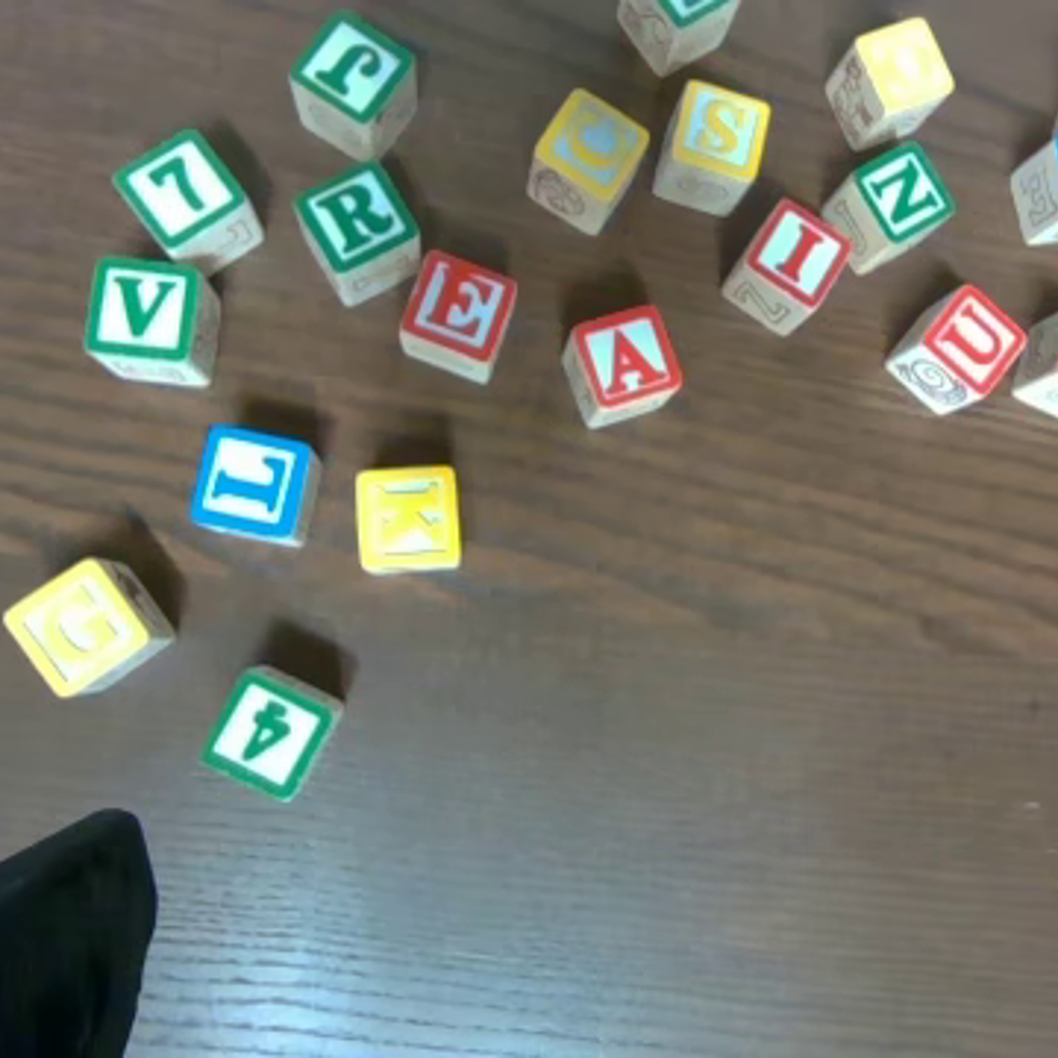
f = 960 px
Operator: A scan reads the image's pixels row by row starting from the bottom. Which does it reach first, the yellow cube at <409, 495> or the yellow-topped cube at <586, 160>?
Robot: The yellow cube
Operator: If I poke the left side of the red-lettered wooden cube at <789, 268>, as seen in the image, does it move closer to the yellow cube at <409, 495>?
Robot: No
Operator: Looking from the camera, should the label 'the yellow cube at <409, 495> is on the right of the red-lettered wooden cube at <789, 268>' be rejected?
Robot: Yes
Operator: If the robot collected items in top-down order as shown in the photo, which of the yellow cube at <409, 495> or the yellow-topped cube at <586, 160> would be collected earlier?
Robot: The yellow-topped cube
